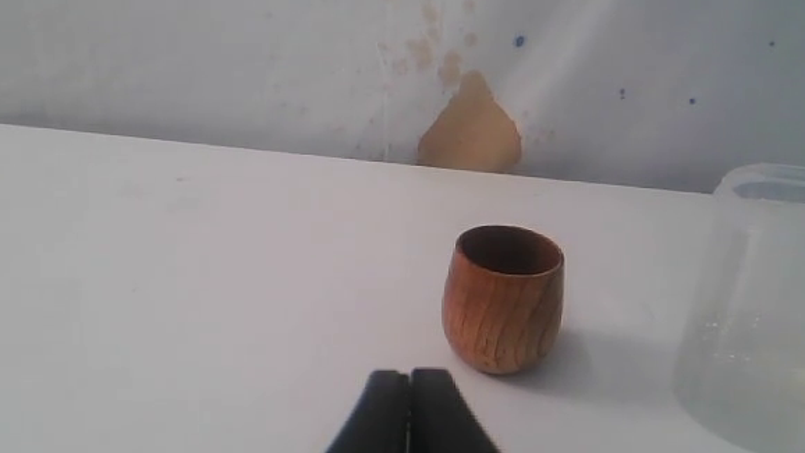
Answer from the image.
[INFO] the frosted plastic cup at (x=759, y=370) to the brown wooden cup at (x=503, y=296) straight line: 14.0 centimetres
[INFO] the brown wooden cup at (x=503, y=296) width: 7.0 centimetres
